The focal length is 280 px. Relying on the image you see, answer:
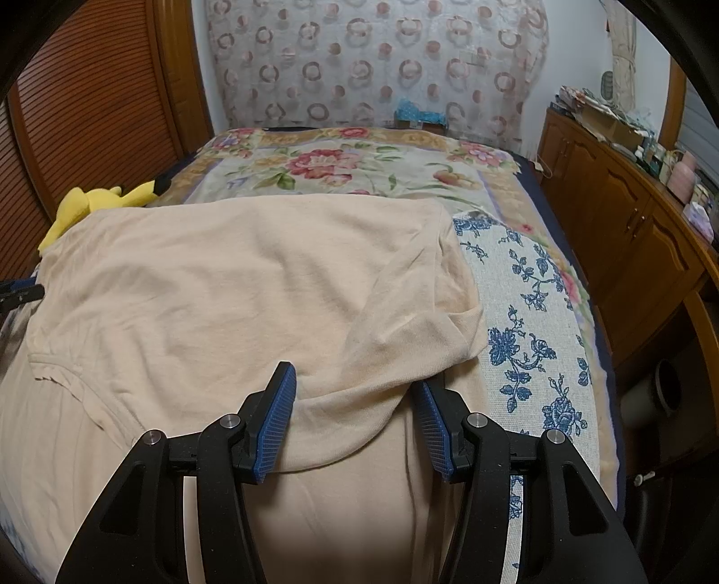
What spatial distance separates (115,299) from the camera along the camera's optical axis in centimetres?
16.2

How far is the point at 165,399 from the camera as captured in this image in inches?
4.57

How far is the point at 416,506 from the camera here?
8.4cm

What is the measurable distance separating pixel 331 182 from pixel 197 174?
0.537m

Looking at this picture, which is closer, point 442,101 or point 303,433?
point 303,433

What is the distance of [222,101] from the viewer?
156.1 cm

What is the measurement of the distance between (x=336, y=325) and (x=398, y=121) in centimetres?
173.6

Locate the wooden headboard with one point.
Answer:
[90,112]

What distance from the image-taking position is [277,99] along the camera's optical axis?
5.059 ft

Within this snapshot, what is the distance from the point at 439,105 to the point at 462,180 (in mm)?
1062

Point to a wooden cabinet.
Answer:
(629, 216)

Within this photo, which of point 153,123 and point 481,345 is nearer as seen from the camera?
point 481,345

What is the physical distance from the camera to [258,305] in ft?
0.497

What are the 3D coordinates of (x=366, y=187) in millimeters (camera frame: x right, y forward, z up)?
(45, 758, 320)

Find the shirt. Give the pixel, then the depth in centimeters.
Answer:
(225, 288), 16.1 centimeters

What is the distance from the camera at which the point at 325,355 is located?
127 millimetres

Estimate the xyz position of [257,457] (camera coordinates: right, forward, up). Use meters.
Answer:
(-0.026, 0.064, -0.044)

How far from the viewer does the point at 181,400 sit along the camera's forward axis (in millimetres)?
117

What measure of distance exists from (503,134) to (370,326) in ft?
6.395

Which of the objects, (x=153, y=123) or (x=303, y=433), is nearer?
(x=303, y=433)
